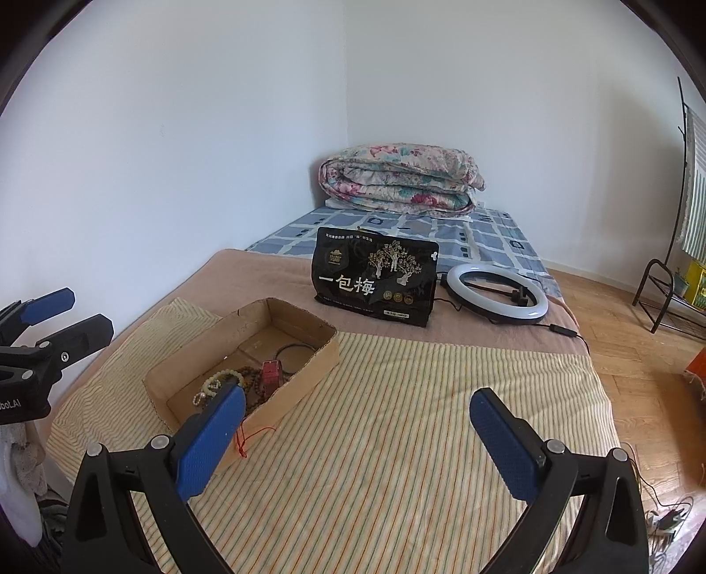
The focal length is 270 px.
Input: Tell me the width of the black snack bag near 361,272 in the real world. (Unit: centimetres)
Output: 14.9
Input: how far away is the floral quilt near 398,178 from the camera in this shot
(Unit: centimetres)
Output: 109.7
